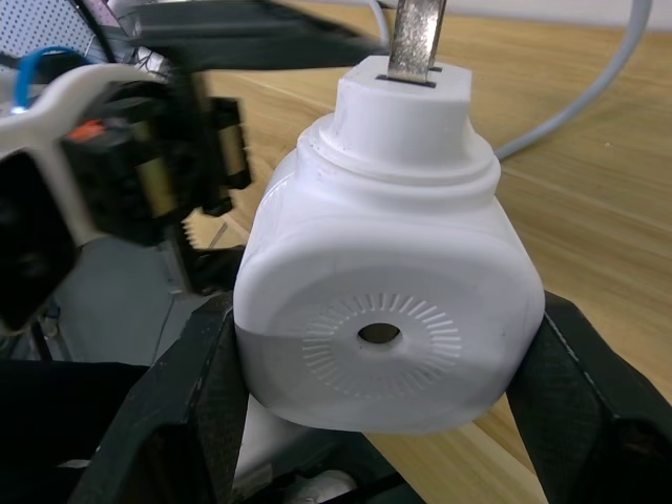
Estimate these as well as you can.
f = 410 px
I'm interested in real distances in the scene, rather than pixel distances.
How far off is the point at [174, 140] from the point at [455, 280]? Round it.
Answer: about 5 in
Would you say the point at [668, 326] lies more than 20 in from where the camera is?
Answer: no
How much further from the camera does the point at [622, 328] appear to be than the point at [455, 280]? Round it.
Answer: about 5 in
